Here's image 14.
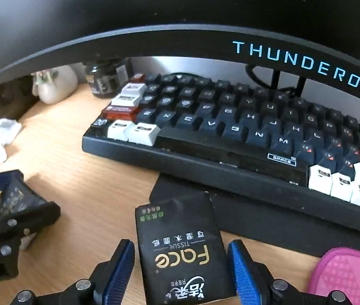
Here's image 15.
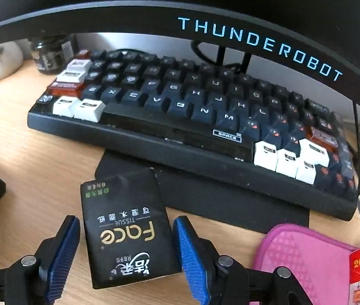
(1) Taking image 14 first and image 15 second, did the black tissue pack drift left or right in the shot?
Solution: left
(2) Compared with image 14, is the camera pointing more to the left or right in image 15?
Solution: right
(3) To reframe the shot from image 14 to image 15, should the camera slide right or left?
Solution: right
